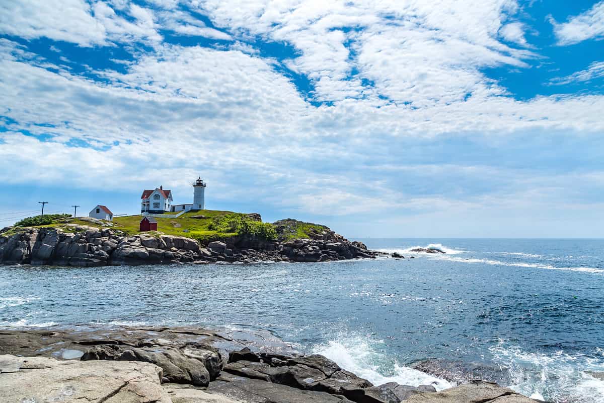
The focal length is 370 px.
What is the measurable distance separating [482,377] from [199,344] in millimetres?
18015

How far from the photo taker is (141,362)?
15.2 m

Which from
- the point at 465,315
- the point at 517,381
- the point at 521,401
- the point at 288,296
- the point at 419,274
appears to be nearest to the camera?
the point at 521,401

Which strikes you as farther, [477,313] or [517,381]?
[477,313]

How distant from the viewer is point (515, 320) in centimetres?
3628

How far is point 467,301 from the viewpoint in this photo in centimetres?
4644

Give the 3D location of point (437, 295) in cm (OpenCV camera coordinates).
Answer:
(1873, 1296, 5091)

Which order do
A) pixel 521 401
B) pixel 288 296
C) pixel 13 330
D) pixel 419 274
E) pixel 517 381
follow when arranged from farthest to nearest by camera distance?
pixel 419 274, pixel 288 296, pixel 13 330, pixel 517 381, pixel 521 401

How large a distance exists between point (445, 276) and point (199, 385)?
218 ft

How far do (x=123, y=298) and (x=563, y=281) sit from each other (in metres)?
71.6

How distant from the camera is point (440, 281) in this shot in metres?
66.0

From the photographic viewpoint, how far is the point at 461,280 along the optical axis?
6725cm

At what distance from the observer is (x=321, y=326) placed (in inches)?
1329

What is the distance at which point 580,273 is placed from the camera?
78.4 metres

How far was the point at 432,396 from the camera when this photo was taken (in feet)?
45.7

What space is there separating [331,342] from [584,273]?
2953 inches

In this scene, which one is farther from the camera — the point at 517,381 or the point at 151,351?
the point at 517,381

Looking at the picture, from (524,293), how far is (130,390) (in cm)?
5495

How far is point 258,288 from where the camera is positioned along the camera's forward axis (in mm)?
55469

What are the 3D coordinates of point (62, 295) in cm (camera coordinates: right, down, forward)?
(-3059, 1200, 4712)

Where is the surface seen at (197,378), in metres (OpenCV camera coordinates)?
(-4.86, 8.23, 17.14)

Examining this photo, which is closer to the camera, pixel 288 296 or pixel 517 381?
pixel 517 381

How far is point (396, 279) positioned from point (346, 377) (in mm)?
51354
